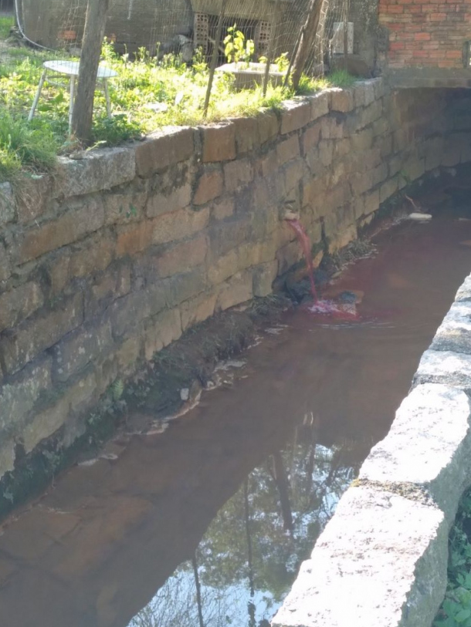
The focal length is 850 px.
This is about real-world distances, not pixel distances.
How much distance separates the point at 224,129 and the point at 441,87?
13.8ft

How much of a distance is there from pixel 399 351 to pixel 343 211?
251cm

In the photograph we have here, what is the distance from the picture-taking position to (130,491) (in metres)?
4.35

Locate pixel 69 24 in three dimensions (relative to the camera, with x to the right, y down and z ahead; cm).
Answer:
(-152, -265, 785)

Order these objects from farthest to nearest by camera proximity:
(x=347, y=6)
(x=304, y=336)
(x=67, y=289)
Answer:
(x=347, y=6) > (x=304, y=336) > (x=67, y=289)

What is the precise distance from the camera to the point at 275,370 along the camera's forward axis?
18.9 ft

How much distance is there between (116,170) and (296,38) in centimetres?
405

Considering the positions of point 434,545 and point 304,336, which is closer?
point 434,545

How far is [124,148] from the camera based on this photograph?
4719 mm

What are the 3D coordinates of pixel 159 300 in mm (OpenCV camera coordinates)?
(-464, -80, 5222)

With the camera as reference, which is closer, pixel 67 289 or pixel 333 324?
pixel 67 289

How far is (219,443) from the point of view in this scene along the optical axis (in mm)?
4830

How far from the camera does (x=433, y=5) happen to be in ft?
28.3

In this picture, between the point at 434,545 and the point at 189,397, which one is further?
the point at 189,397

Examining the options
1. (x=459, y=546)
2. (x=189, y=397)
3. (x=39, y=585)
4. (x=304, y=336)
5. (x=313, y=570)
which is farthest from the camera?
(x=304, y=336)

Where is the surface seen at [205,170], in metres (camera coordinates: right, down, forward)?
(-0.20, -0.95, 5.64)

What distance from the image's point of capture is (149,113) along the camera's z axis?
5.58 meters

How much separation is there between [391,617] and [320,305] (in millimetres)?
4997

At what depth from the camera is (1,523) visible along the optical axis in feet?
12.9

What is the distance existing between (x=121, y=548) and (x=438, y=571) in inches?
78.8

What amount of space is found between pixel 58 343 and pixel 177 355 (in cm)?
115

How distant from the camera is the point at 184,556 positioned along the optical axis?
3938 mm

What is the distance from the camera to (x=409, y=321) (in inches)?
261
